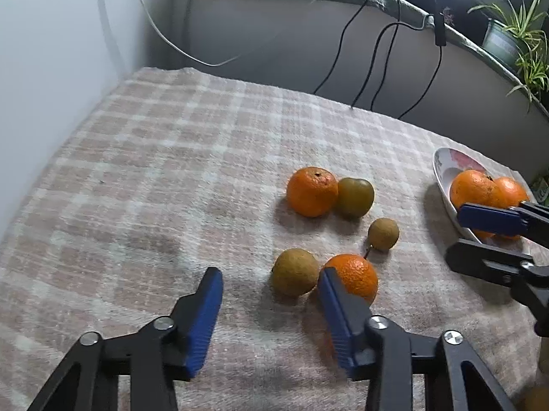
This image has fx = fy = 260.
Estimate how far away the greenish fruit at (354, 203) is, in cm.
20.9
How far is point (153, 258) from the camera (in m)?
0.15
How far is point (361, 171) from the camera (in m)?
0.25
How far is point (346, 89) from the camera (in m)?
0.47
